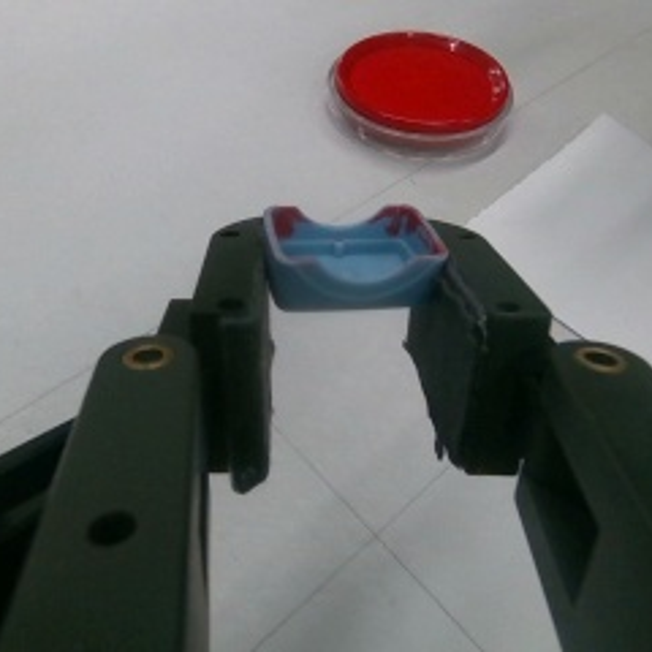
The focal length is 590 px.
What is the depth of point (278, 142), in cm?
24.9
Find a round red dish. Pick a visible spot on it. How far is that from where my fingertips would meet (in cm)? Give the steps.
Where the fingertips would meet: at (327, 300), depth ≈ 10.8 cm
Round red dish: at (419, 82), depth ≈ 25.6 cm
Ahead = object depth − fingertip depth = 25.6 − 10.8 = 14.8 cm
Right of the fingertips ≈ 4.7 cm
Down from the fingertips ≈ -10.2 cm
Total distance = √(ahead² + right² + down²) = √(14.8² + 4.7² + (-10.2)²) = 18.6 cm
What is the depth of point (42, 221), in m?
0.22
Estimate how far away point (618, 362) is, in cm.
7.5
